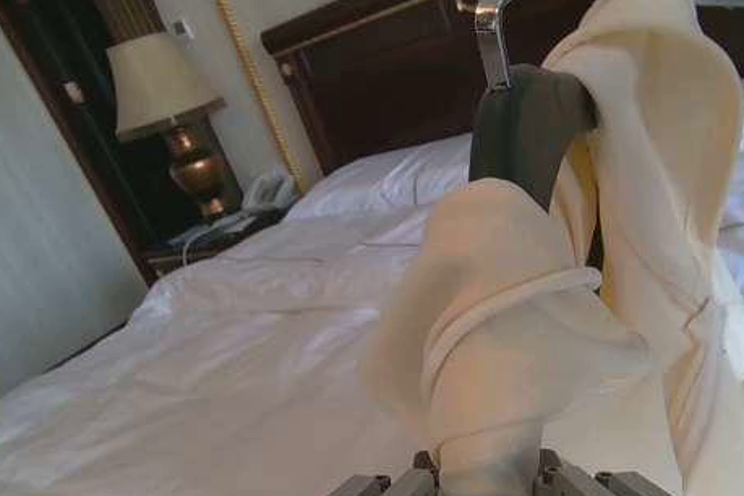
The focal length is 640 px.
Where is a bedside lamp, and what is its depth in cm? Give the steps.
Location: (161, 93)
Opposite edges: (160, 32), (177, 183)
Size in the image = √((177 − 160)² + (183 − 32)²) = 152 px
Physical size ≈ 56.7 cm
Distance = focal length × physical size ÷ size in the image = 640 × 56.7 ÷ 152 = 238.7 cm
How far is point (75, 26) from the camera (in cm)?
321.6
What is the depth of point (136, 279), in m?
3.734
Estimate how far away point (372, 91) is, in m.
2.228
